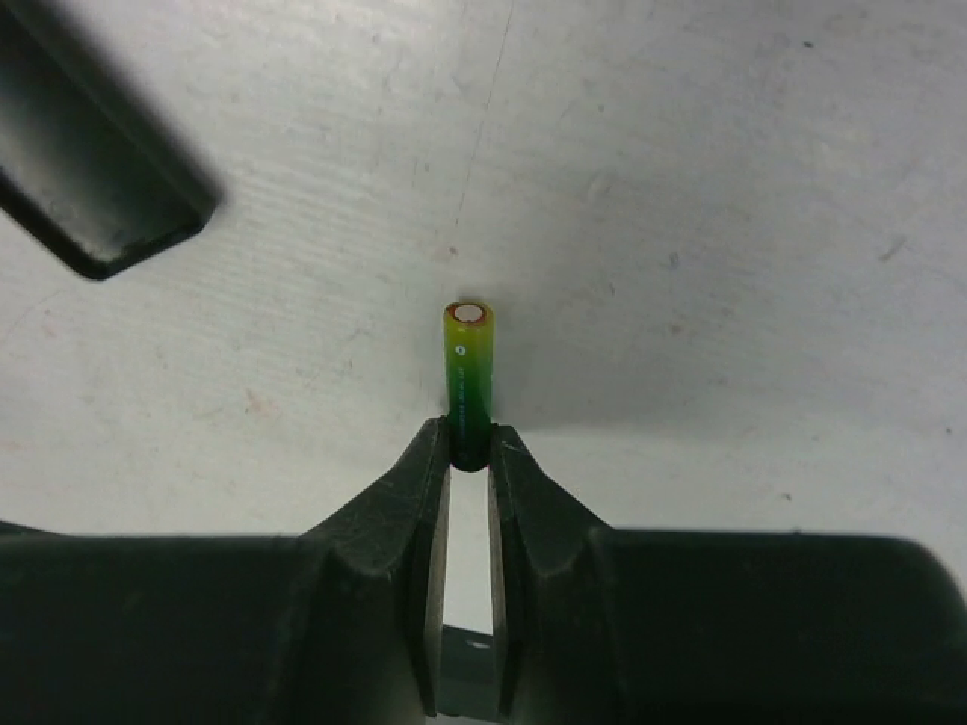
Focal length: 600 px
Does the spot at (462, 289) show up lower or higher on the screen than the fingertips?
The spot at (462, 289) is higher in the photo.
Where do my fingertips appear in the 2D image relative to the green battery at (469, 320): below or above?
The fingertips appear below the green battery at (469, 320) in the 2D image.
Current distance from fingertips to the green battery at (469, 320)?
The gap is 1.5 inches.
